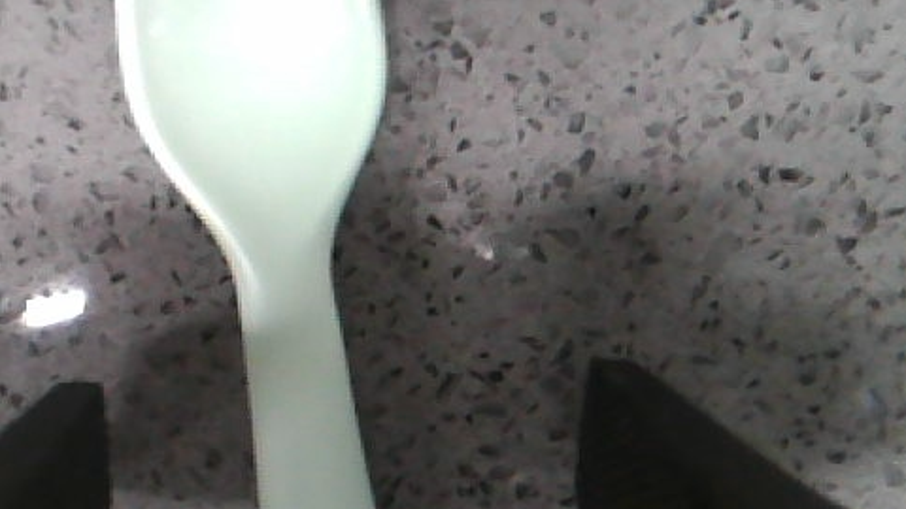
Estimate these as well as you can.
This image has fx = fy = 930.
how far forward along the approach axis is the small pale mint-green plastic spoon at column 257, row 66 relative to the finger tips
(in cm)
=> 1 centimeter
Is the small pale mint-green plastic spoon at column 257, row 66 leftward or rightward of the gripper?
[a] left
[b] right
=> a
